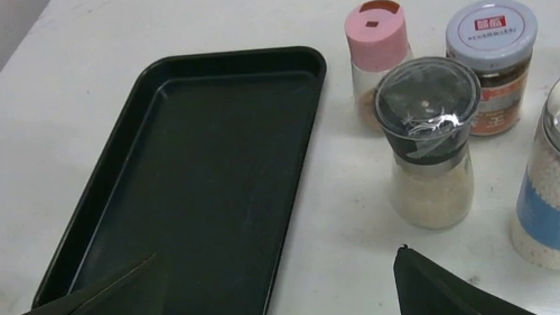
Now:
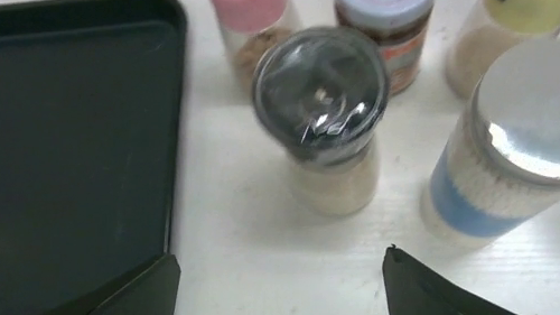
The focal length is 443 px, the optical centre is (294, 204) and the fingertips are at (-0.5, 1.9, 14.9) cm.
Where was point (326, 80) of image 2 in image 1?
[430, 91]
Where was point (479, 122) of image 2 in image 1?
[548, 117]
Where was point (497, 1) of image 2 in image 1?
out of view
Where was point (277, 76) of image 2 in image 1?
[393, 86]
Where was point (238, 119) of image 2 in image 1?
[357, 147]
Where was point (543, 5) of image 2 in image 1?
out of view
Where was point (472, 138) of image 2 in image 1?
[546, 137]
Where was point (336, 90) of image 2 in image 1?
[437, 98]
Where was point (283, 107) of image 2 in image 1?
[395, 108]
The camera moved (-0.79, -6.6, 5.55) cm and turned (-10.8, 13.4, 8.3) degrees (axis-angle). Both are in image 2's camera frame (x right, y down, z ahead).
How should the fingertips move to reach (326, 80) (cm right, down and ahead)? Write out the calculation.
Same point in image 1: (430, 91)
Lens distortion: small
Corrected for the turn = (430, 91) rotated by (10.8, -13.4, -8.3) degrees = (304, -9)
Shift in y = -9 - 80 = -89 px
Pixels from centre = -9 - 204 = -213 px
Depth = (focal length * move down - pixels from centre * move ahead) / shift = (443 * (-6.6) - (-213) * 5.55) / (-89) = (-2923.8 - (-1182.15)) / (-89) = -1741.65 / (-89) = 19.6 cm
Right of the camera = (x - centre x) * depth / focal length = (326 - 294) * 19.6 / 443 = 1.4 cm
Down from the camera = (y - centre y) * depth / focal length = (80 - 204) * 19.6 / 443 = -5.5 cm
From the fingertips = (right, down, depth) - fingertips = (1.4, -5.5, 19.6) - (-0.5, 1.9, 14.9) = (1.9, -7.4, 4.7) cm
Would the fingertips close on that exact spot? no
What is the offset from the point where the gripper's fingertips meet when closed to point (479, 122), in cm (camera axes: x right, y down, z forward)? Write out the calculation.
Same point in image 1: (548, 117)
Lens distortion: small
Corrected for the turn = (548, 117) rotated by (10.8, -13.4, -8.3) degrees = (416, 11)
Shift in y = 11 - 122 = -111 px
Pixels from centre = 11 - 204 = -193 px
Depth = (focal length * move down - pixels from centre * move ahead) / shift = (443 * (-6.6) - (-193) * 5.55) / (-111) = (-2923.8 - (-1071.15)) / (-111) = -1852.65 / (-111) = 16.7 cm
Right of the camera = (x - centre x) * depth / focal length = (479 - 294) * 16.7 / 443 = 7.0 cm
Down from the camera = (y - centre y) * depth / focal length = (122 - 204) * 16.7 / 443 = -3.1 cm
From the fingertips = (right, down, depth) - fingertips = (7.0, -3.1, 16.7) - (-0.5, 1.9, 14.9) = (7.5, -5.0, 1.8) cm
Would the fingertips close on that exact spot? no
